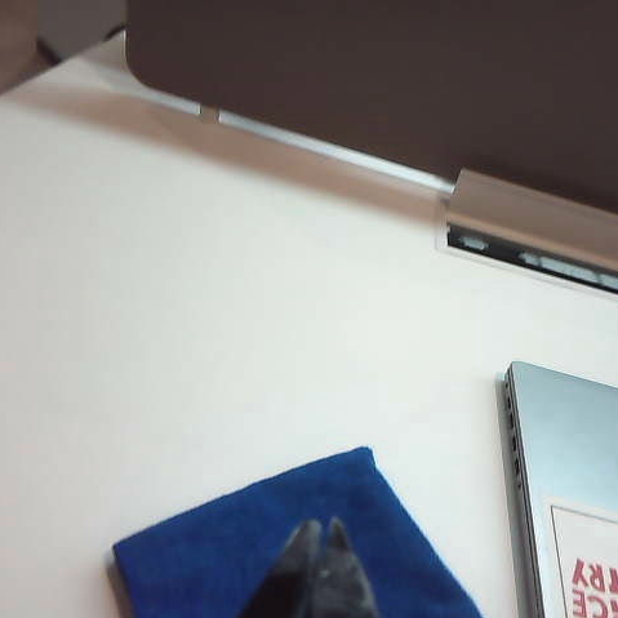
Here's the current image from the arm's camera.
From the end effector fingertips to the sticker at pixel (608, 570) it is 12.8 in.
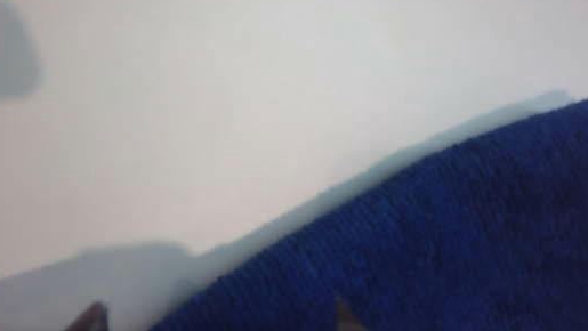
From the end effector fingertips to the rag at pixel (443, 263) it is 2.7 in.
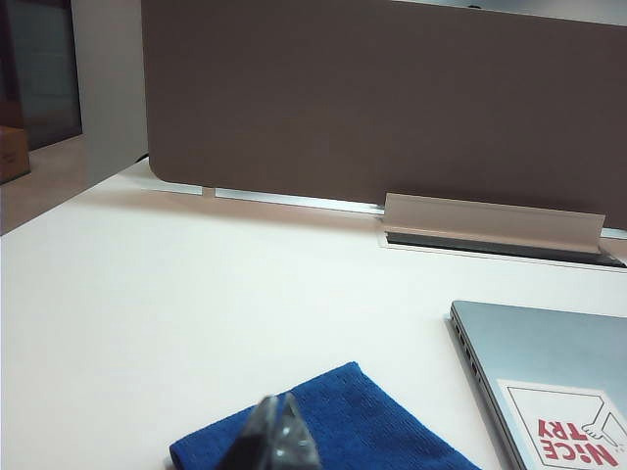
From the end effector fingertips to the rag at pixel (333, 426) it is 9.5 in.
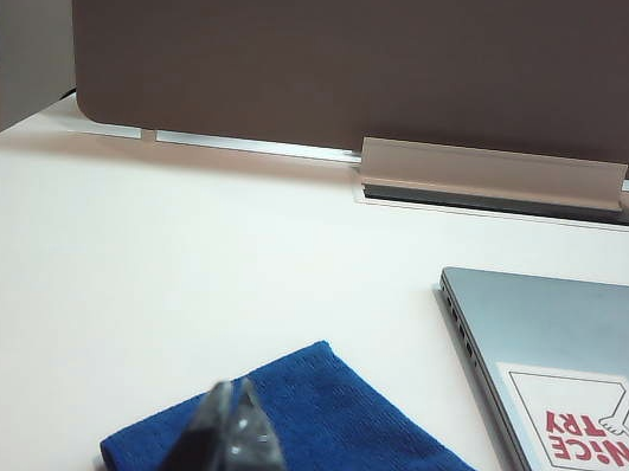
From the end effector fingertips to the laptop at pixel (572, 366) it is 14.3 in.
